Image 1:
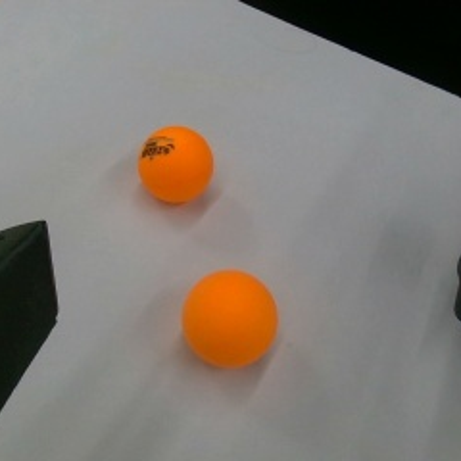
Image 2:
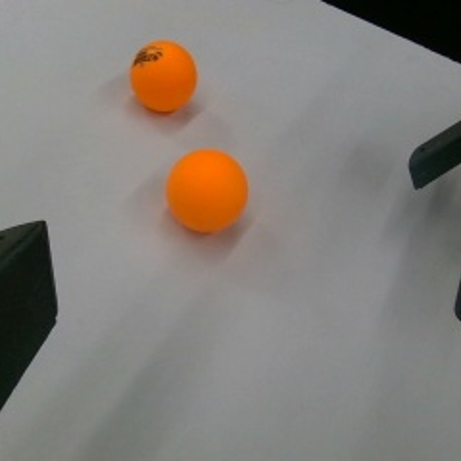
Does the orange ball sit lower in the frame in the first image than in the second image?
yes

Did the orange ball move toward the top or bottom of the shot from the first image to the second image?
top

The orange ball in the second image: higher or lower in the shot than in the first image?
higher

